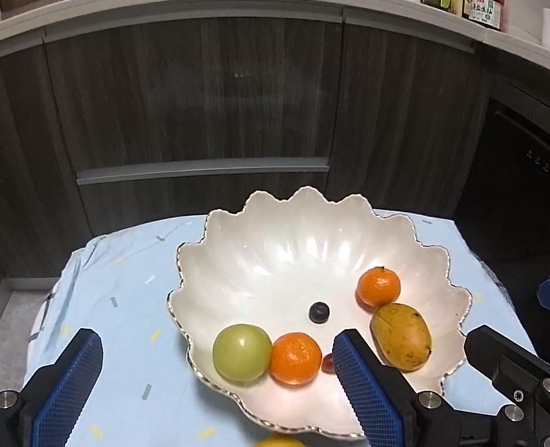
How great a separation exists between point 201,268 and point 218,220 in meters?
0.058

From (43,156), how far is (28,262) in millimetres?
368

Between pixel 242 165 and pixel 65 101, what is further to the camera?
pixel 242 165

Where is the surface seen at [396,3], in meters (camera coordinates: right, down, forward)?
(0.260, -0.431, 0.520)

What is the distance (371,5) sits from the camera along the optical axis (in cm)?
52.1

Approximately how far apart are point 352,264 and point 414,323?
119 millimetres

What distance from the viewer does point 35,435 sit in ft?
0.162

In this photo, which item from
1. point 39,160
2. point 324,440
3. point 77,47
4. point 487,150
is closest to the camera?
point 324,440

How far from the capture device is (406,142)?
0.744m

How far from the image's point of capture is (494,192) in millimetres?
685

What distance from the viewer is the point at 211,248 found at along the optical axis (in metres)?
0.329

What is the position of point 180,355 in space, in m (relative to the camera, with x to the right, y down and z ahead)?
(-0.084, 0.121, 0.277)

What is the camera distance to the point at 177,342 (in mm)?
287

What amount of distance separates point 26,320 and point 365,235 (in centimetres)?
97.7

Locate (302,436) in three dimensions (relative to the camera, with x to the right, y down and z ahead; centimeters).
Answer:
(2.9, 17.1, 23.0)

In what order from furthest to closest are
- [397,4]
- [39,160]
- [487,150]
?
[487,150]
[39,160]
[397,4]

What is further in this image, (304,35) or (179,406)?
(304,35)

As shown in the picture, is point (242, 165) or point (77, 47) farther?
point (242, 165)

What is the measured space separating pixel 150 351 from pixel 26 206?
650mm

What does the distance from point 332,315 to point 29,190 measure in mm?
733

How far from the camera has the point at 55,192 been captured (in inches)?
25.76

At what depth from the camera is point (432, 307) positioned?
30.9cm

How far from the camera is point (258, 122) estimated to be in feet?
2.174
